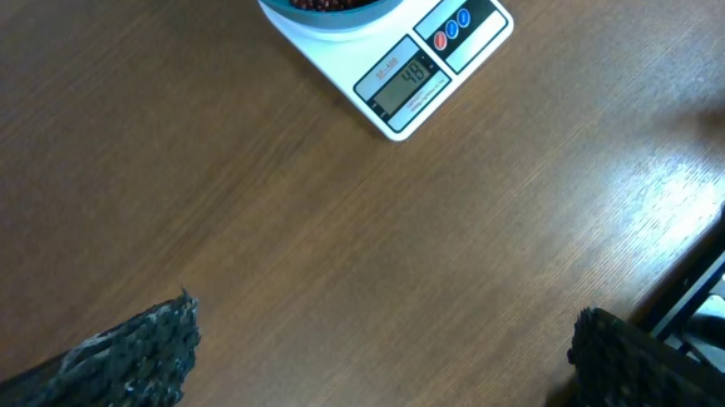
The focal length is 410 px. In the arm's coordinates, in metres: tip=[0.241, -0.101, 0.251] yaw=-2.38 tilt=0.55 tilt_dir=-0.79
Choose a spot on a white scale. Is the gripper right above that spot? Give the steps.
White scale: pixel (398, 63)
Going straight down, the gripper lands at: (394, 249)
Gap right in the picture ~ 0.002 m
Gap up in the picture ~ 0.160 m
Picture right, in the arm's axes = (cos(yaw), sin(yaw)) = (cos(-2.38), sin(-2.38)) = (-0.724, -0.690)
Picture up, in the arm's axes = (-sin(yaw), cos(yaw)) = (0.690, -0.724)
Move = gap right * picture right + gap up * picture up = 0.002 * (-0.724, -0.690) + 0.160 * (0.690, -0.724) = (0.109, -0.117) m
Target = tip + move = (0.241, -0.101) + (0.109, -0.117) = (0.350, -0.218) m
Length of the move = sqrt(0.109**2 + (-0.117)**2) = 0.160 m
Lined up (within 0.02 m)? 0.160 >= 0.02, so no
